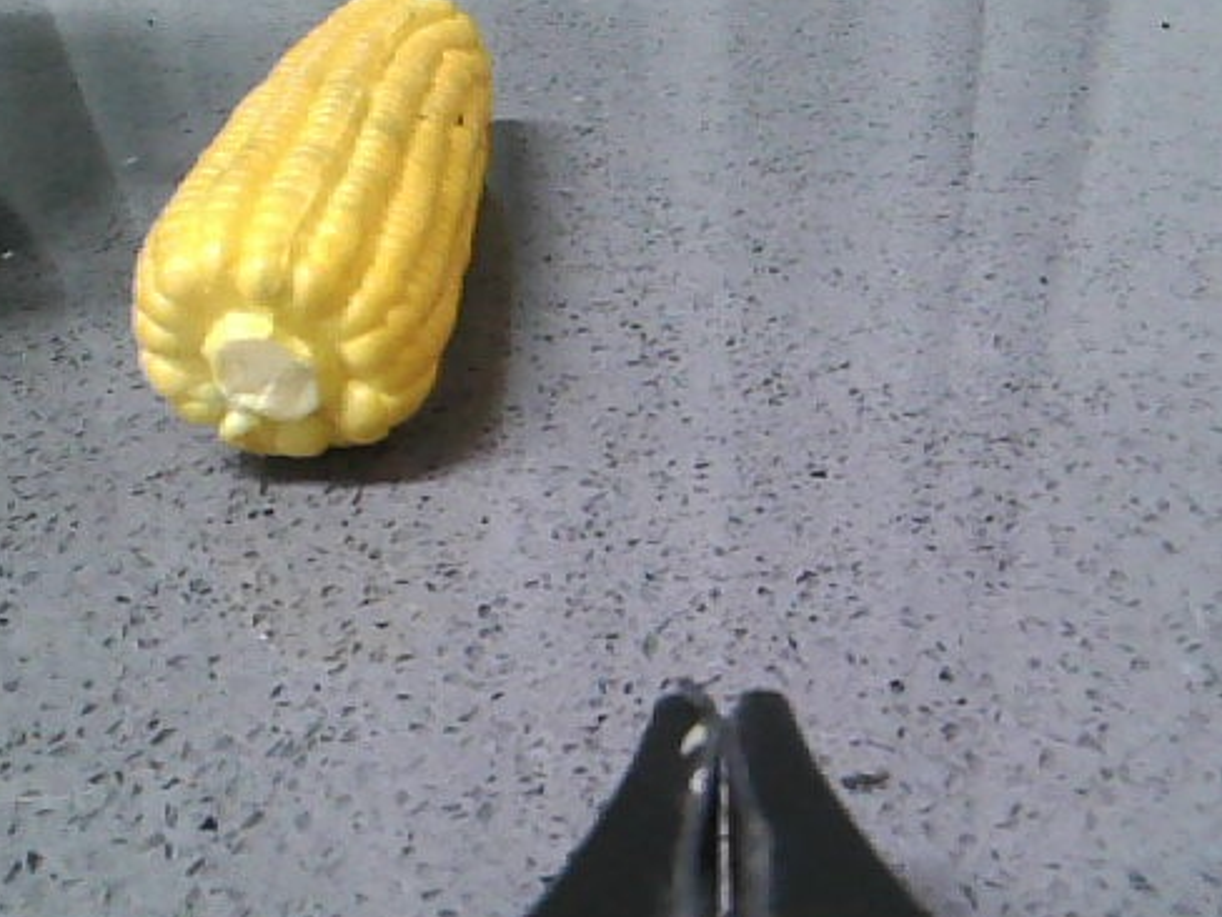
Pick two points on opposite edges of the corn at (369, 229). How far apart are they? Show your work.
Physical span ≈ 5.2 cm
Edge pixels: (182, 183), (471, 255)
Span in the image = √((471 − 182)² + (255 − 183)²) = 298 px
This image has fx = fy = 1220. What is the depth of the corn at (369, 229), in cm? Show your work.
Depth = focal length × physical span / span in the image = 1220 × 5.2 / 298 = 21.3 cm
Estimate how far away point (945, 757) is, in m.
0.168
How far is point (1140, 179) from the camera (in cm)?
31.3
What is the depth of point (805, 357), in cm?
24.8
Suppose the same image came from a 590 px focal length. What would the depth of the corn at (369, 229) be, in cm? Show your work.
Depth = focal length × physical span / span in the image = 590 × 5.2 / 298 = 10.3 cm
